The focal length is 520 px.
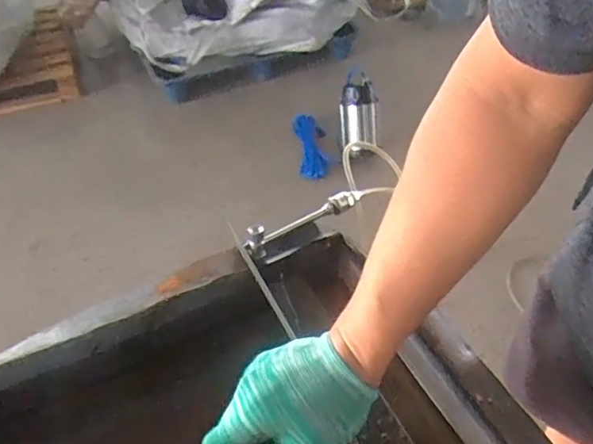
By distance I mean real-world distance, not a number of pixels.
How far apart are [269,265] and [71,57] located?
81.28 inches

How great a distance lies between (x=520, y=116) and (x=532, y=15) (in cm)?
7.6

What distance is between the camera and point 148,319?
554mm

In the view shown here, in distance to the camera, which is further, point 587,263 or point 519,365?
point 519,365

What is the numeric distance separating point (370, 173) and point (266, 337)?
3.265ft

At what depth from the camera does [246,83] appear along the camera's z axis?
6.897 feet

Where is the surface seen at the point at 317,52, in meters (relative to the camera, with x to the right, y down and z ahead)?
(0.091, -0.721, 2.206)

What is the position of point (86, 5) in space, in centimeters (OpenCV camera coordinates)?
(-87.3, -90.5, 216.0)

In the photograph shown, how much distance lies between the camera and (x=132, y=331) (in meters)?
0.553

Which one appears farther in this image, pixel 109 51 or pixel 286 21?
pixel 109 51

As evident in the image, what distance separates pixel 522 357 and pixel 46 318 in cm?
129.3

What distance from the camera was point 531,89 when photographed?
13.82 inches

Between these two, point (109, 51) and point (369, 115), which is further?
point (109, 51)

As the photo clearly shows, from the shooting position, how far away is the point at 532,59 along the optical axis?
0.320 metres

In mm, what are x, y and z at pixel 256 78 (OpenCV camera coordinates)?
(-165, -586, 2107)

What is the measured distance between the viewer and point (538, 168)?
378 mm

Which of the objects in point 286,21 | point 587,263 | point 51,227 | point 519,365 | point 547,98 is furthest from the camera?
point 286,21

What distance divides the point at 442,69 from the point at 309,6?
0.777m

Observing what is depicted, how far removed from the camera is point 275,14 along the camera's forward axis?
1.990m

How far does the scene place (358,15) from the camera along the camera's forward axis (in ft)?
7.376

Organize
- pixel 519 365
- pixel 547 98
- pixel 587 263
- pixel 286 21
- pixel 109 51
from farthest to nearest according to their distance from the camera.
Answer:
1. pixel 109 51
2. pixel 286 21
3. pixel 519 365
4. pixel 587 263
5. pixel 547 98

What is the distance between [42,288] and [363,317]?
1.383 m

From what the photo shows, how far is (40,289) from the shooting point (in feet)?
5.009
